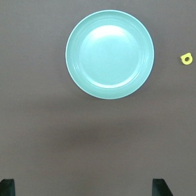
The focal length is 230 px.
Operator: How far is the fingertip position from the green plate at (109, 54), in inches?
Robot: approx. 16.0in
